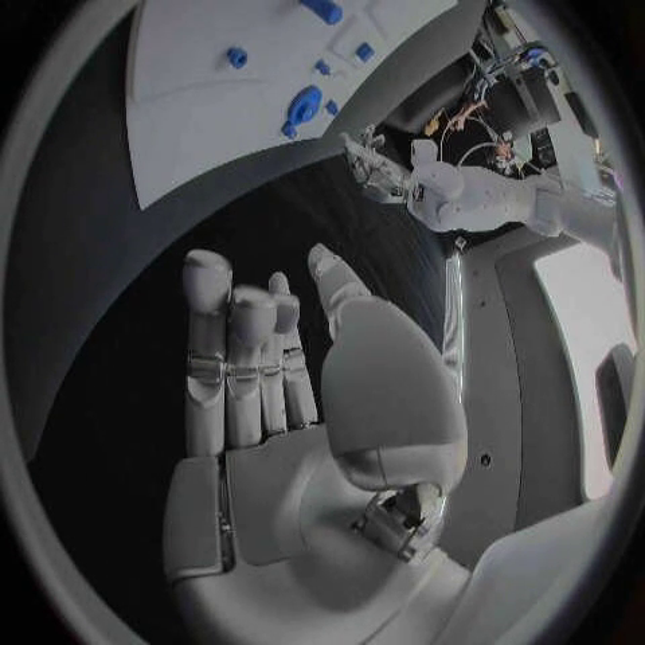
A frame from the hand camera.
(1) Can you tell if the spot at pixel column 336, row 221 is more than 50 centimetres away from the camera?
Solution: yep
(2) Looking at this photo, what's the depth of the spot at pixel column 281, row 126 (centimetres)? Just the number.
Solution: 21.8
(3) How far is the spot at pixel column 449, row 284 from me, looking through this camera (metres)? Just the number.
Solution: 2.247
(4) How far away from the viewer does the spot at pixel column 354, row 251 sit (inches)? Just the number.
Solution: 42.2
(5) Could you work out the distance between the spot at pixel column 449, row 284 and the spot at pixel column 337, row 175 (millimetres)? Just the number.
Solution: 2180
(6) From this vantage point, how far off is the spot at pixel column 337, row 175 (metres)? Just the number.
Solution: 1.105
